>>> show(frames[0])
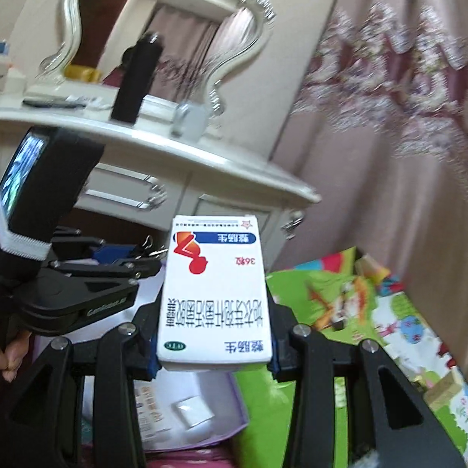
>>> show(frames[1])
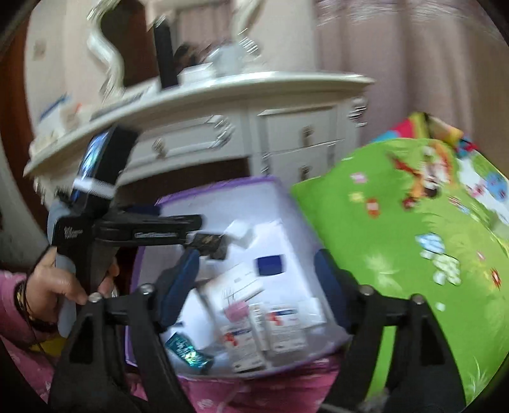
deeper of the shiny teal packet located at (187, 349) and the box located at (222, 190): the box
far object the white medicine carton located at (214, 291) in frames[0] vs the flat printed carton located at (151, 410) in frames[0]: the flat printed carton
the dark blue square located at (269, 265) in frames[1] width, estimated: 4.4 centimetres
